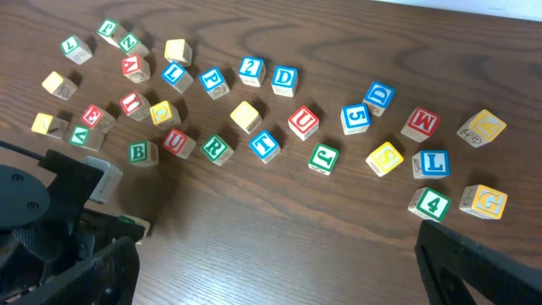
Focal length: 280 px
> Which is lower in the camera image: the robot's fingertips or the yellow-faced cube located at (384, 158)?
The robot's fingertips.
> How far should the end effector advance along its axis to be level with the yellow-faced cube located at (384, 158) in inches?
9.0 inches.
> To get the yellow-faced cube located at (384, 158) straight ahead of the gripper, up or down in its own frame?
Down.
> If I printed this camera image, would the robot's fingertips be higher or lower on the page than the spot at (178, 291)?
Higher.
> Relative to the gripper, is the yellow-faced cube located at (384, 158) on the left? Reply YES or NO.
NO.
